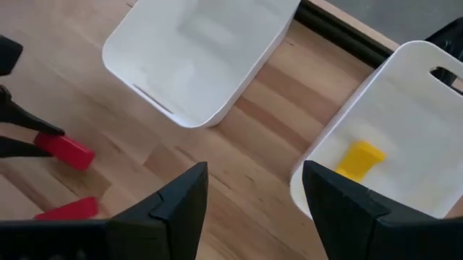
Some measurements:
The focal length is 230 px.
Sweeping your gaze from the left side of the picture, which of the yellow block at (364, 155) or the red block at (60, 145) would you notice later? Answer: The yellow block.
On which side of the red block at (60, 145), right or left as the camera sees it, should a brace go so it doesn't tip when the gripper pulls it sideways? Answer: Right.
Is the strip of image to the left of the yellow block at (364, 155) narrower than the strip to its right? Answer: No.
